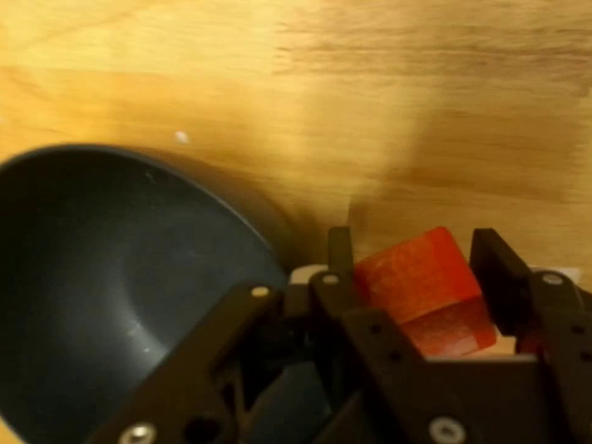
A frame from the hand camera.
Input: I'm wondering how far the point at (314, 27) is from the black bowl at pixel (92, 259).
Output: 16.5cm
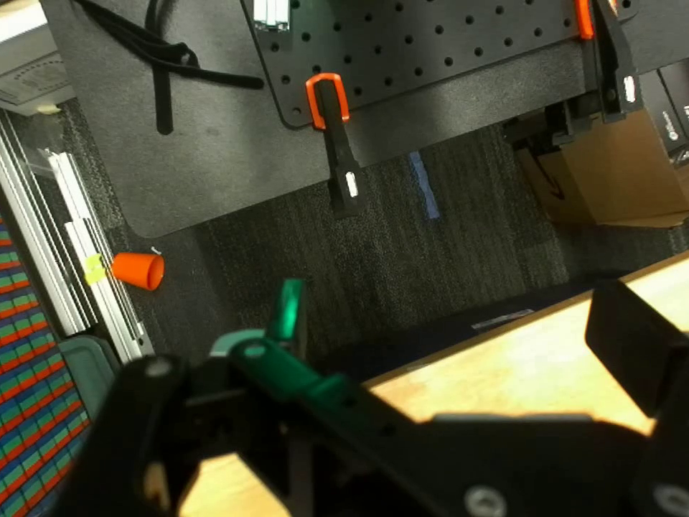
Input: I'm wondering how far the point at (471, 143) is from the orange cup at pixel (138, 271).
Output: 83.3cm
